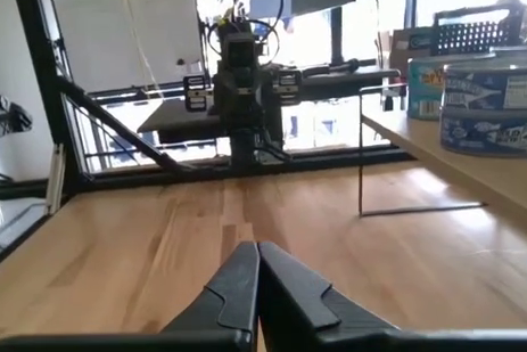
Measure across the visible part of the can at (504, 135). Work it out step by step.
Physical size ~ 3.3 cm
Opposite edges: (504, 112), (504, 156)
Size in the image = 156 - 112 = 44 px
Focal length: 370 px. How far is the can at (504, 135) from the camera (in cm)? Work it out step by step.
Depth = focal length * physical size / size in the image = 370 * 3.3 / 44 = 27.8 cm
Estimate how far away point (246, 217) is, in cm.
57.5
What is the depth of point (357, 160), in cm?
74.9
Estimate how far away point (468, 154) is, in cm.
29.1
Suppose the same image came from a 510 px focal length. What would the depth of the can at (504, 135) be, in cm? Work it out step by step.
Depth = focal length * physical size / size in the image = 510 * 3.3 / 44 = 38.2 cm
